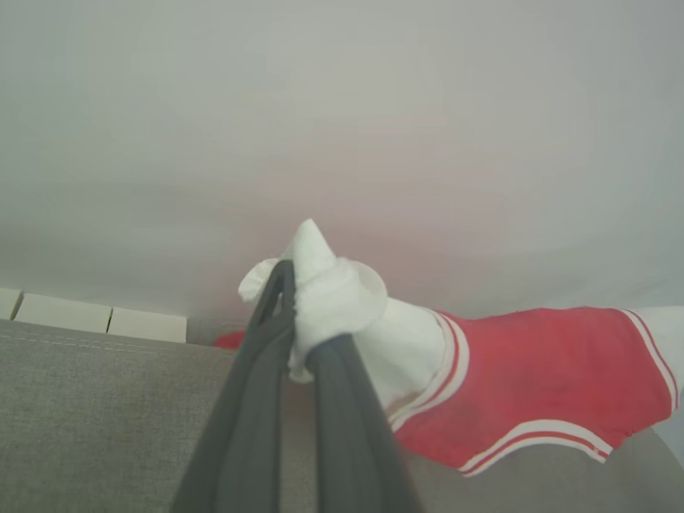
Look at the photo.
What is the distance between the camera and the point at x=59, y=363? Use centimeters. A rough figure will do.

17

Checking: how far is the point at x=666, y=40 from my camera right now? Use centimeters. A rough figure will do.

27

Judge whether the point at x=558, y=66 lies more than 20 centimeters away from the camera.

Yes.

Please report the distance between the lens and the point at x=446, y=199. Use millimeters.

347

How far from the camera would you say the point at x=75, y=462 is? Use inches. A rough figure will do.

6

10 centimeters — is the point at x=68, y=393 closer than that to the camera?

No.

